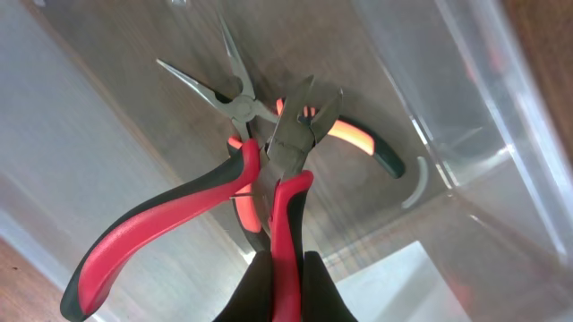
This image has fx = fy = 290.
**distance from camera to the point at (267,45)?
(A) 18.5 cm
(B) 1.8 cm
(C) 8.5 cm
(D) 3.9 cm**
A

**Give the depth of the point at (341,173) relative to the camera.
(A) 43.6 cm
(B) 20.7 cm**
B

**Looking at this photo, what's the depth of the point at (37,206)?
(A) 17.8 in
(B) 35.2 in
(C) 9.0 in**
C

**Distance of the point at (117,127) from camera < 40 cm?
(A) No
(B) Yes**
B

